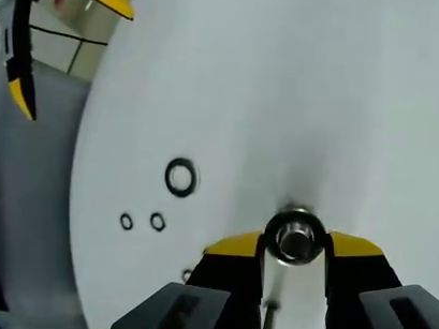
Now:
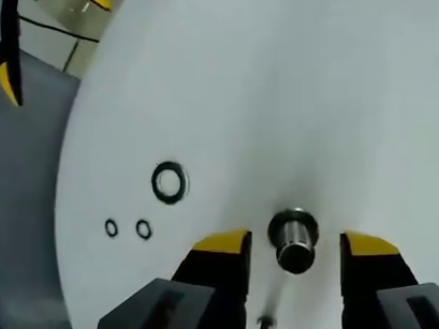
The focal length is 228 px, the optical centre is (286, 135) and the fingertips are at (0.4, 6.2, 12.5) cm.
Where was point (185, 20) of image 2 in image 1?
[191, 24]
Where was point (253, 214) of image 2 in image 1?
[259, 209]
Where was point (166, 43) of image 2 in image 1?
[174, 47]
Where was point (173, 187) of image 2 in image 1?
[185, 182]
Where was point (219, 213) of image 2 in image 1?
[227, 207]
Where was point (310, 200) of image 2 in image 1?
[310, 196]
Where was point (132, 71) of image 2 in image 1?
[142, 74]
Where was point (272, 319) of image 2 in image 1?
[276, 304]
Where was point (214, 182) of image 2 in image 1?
[222, 177]
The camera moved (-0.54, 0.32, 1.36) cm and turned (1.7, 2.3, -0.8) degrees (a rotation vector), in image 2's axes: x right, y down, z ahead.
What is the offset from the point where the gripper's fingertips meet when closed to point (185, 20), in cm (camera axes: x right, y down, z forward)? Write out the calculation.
In image 1: (191, 24)
Lens distortion: too large to triangulate
Estimated depth ≈ 19.6 cm
Right of the camera ≈ -10.4 cm
Down from the camera ≈ -11.8 cm
Offset = (right, down, depth) − fingertips = (-10.4, -11.8, 19.6) − (0.4, 6.2, 12.5) = (-10.8, -18.0, 7.1) cm
Would closing now pinch that exact spot? no
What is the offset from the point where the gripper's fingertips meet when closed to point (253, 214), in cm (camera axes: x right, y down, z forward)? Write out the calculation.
In image 1: (259, 209)
Lens distortion: small
With the camera's turn undone = (259, 209) rotated by (-1.7, -2.3, 0.8) degrees = (248, 217)
Disparity in x = 248 − 253 = -5 px, too small to triangulate
Estimated depth ≈ 16.1 cm
Right of the camera ≈ -2.4 cm
Down from the camera ≈ 5.9 cm
Offset = (right, down, depth) − fingertips = (-2.4, 5.9, 16.1) − (0.4, 6.2, 12.5) = (-2.8, -0.3, 3.6) cm
Would closing now pinch that exact spot? no
